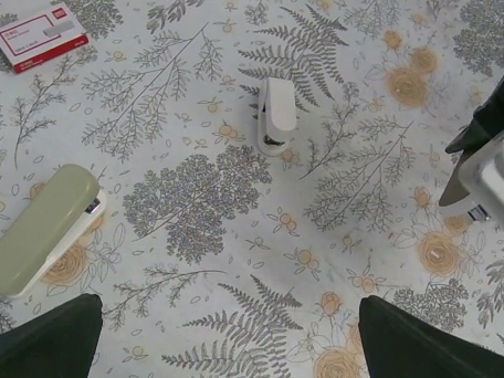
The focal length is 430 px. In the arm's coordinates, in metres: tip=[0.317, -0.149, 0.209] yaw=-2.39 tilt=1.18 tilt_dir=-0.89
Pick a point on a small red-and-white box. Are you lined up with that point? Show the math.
Small red-and-white box: pixel (30, 41)
Going straight down, the gripper lands at: (189, 345)
Gap right in the image ≈ -0.145 m
Gap up in the image ≈ 0.245 m
Image right, in the arm's axes = (cos(yaw), sin(yaw)) = (cos(-2.39), sin(-2.39)) = (-0.731, -0.683)
Image up, in the arm's axes = (-sin(yaw), cos(yaw)) = (0.683, -0.731)
Move = gap right × image right + gap up × image up = -0.145 × (-0.731, -0.683) + 0.245 × (0.683, -0.731) = (0.273, -0.080) m
New position = tip + move = (0.317, -0.149) + (0.273, -0.080) = (0.590, -0.229) m
Distance to move = √(0.273² + (-0.080)²) = 0.284 m
Lined up (within 0.02 m)? 0.284 ≥ 0.02, so no
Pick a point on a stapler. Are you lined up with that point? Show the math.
Stapler: pixel (72, 199)
Going straight down, the gripper lands at: (189, 345)
Gap right in the image ≈ -0.087 m
Gap up in the image ≈ 0.093 m
Image right, in the arm's axes = (cos(yaw), sin(yaw)) = (cos(-2.39), sin(-2.39)) = (-0.731, -0.683)
Image up, in the arm's axes = (-sin(yaw), cos(yaw)) = (0.683, -0.731)
Move = gap right × image right + gap up × image up = -0.087 × (-0.731, -0.683) + 0.093 × (0.683, -0.731) = (0.127, -0.009) m
New position = tip + move = (0.317, -0.149) + (0.127, -0.009) = (0.444, -0.158) m
Distance to move = √(0.127² + (-0.009)²) = 0.127 m
Lined up (within 0.02 m)? 0.127 ≥ 0.02, so no
